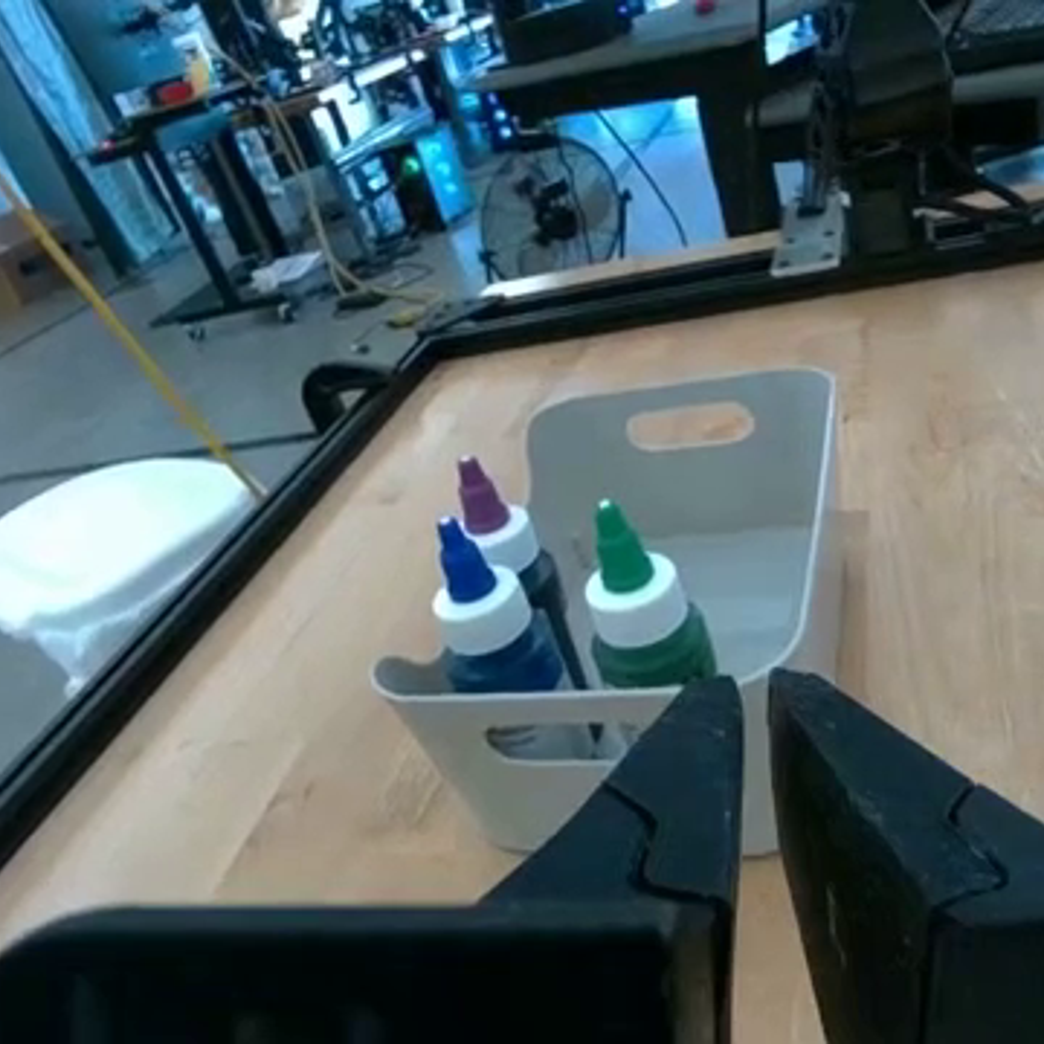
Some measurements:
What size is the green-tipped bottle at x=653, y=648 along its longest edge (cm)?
5cm, roughly.

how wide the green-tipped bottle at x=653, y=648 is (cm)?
3cm, roughly.

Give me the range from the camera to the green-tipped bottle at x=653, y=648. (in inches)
Around 10in.

